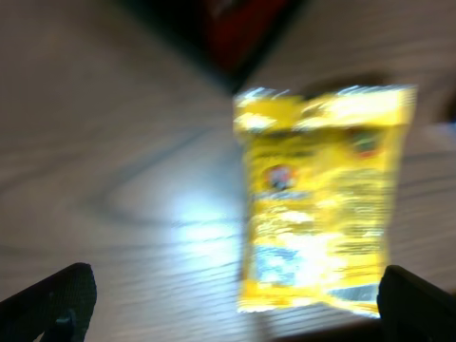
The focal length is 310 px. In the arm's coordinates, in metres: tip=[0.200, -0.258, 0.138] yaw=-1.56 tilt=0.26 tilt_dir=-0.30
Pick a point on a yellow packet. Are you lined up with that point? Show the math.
Yellow packet: pixel (323, 142)
Spot straight below the gripper: (217, 176)
Offset right in the image ≈ 0.070 m
Offset up in the image ≈ 0.029 m
Image right, in the arm's axes = (cos(yaw), sin(yaw)) = (cos(-1.56), sin(-1.56)) = (0.011, -1.000)
Image up, in the arm's axes = (-sin(yaw), cos(yaw)) = (1.000, 0.011)
Move = offset right · image right + offset up · image up = 0.070 · (0.011, -1.000) + 0.029 · (1.000, 0.011) = (0.030, -0.070) m
Goal = tip + move = (0.200, -0.258) + (0.030, -0.070) = (0.230, -0.328) m
Length of the move = √(0.030² + (-0.070)²) = 0.076 m
Lined up (within 0.02 m)? 0.076 ≥ 0.02, so no
